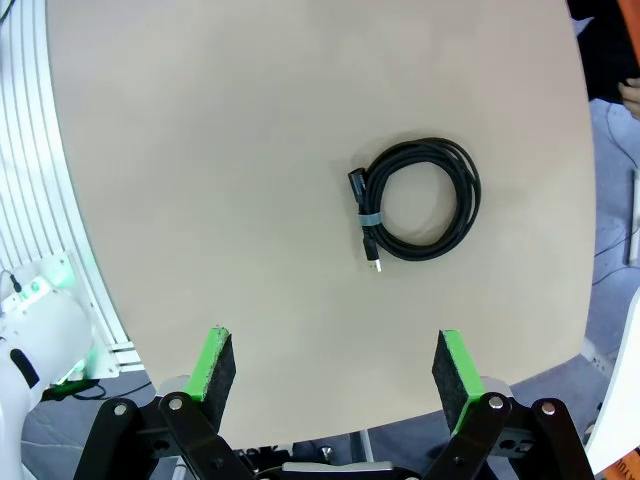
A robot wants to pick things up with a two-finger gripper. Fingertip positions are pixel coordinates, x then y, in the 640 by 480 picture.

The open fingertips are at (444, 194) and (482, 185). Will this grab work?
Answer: Yes

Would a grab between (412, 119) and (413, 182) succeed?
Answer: Yes

